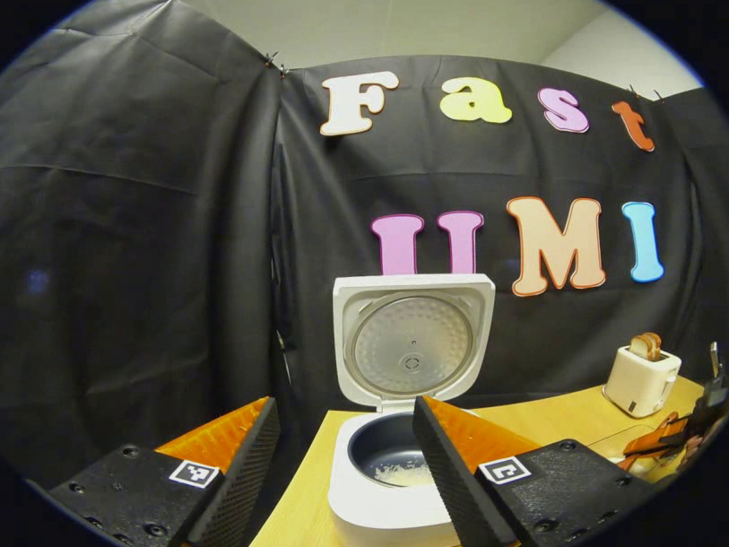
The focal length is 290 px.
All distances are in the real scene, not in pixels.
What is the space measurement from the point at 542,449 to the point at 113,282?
0.511 metres

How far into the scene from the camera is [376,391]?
43.2 cm

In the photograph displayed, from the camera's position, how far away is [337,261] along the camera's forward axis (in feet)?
2.727

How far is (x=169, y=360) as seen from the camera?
0.413 metres

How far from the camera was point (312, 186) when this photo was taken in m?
0.828

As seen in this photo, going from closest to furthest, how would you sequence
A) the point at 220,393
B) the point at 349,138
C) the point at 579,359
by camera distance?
the point at 220,393, the point at 579,359, the point at 349,138

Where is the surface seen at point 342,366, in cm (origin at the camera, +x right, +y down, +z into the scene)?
(-3.1, 15.9, 41.2)

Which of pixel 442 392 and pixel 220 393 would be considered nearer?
pixel 442 392

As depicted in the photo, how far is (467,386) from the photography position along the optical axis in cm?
42.1

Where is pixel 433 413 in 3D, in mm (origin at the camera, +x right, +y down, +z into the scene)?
(35, 76, 120)

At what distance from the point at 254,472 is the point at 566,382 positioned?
91.5 cm

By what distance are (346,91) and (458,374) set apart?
104.1 cm

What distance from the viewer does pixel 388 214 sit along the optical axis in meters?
0.810

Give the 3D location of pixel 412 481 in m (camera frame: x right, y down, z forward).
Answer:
(0.084, 0.362, 0.328)

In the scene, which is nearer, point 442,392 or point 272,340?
point 442,392

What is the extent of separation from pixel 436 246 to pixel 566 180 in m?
0.470

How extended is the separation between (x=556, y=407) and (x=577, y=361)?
0.203 metres

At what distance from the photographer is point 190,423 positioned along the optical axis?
1.394 feet

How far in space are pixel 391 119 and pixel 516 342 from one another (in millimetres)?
848

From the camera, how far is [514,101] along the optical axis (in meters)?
0.675

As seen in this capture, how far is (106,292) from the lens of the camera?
0.298 m

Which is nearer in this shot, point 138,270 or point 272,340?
point 138,270

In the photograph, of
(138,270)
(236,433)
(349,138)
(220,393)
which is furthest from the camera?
(349,138)
